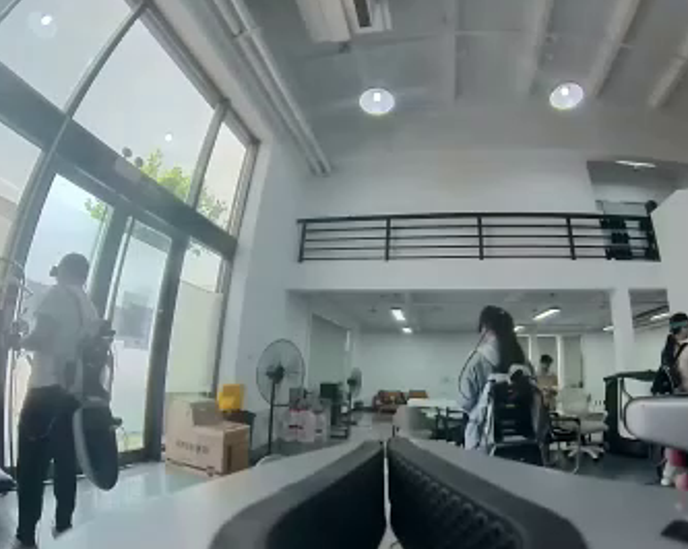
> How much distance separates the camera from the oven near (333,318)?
no oven in view
> Tell me: the standing fan near (277,368) or the spot at (149,213), which is nearer the camera?
the spot at (149,213)
